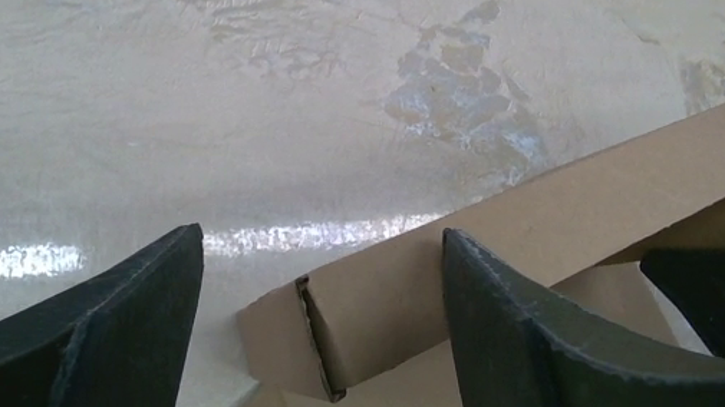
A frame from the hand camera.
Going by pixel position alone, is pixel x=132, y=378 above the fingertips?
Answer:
no
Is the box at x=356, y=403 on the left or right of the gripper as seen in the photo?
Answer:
right
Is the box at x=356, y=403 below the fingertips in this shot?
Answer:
yes
